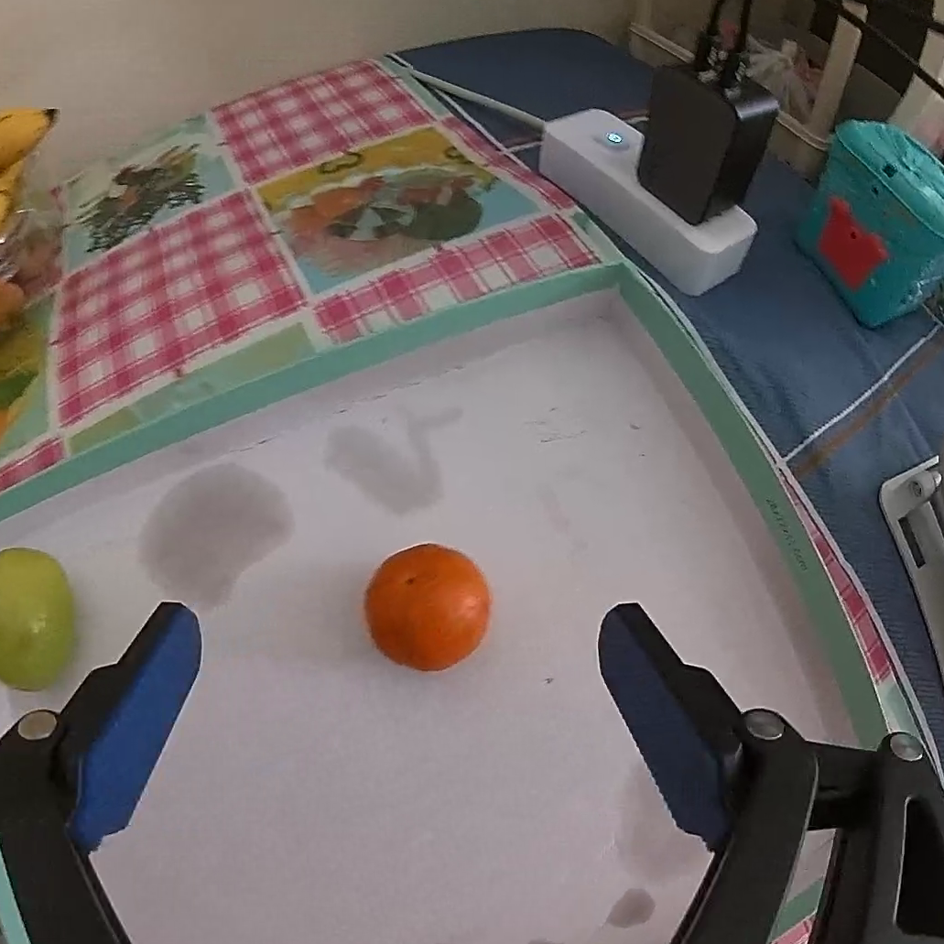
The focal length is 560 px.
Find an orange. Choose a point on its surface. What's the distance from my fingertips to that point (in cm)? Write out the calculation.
Where the fingertips would meet: at (400, 613), depth ≈ 12.9 cm
Orange: at (426, 603), depth ≈ 14.4 cm
Forward = object depth - fingertip depth = 14.4 - 12.9 = 1.5 cm
Right of the fingertips ≈ 0.7 cm
Down from the fingertips ≈ 0.2 cm
Distance = √(forward² + right² + down²) = √(1.5² + 0.7² + 0.2²) = 1.7 cm
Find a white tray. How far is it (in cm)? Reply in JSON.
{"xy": [350, 835], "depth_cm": 14.2}
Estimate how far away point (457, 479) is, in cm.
18.9
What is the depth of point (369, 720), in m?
0.16
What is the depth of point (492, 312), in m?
0.19
